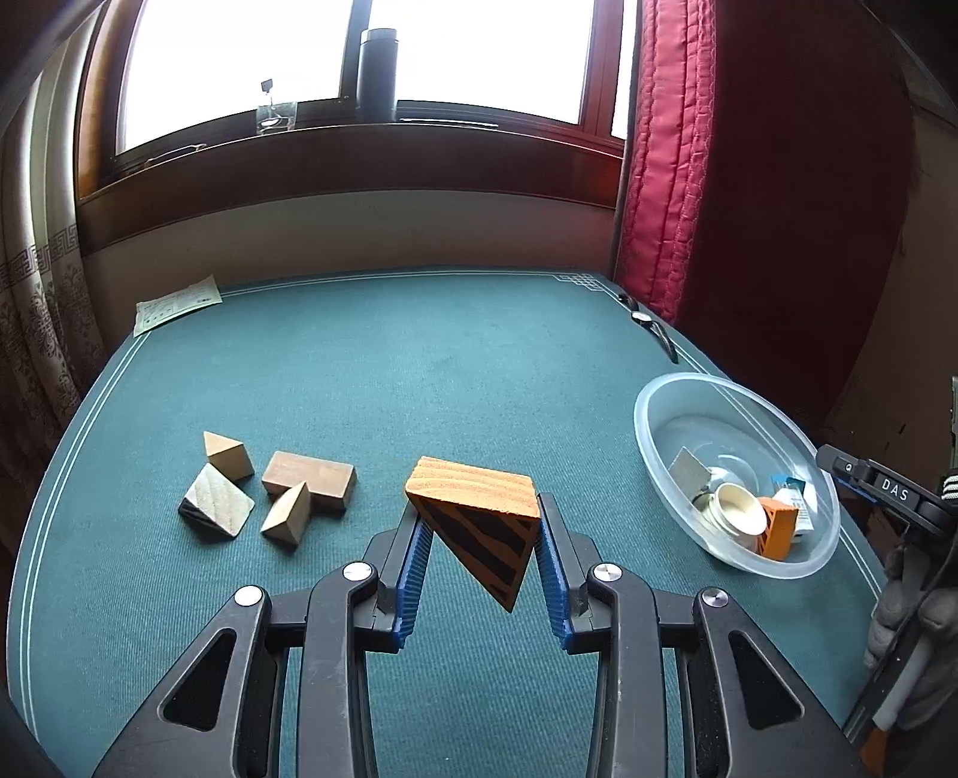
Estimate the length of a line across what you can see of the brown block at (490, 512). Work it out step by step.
True size ≈ 3.4 cm
Opposite edges: (450, 548), (529, 478)
Apparent size = √((529 - 450)² + (548 - 478)²) = 106 px
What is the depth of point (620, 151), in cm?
64.8
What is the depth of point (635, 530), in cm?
22.7
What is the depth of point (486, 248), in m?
0.605
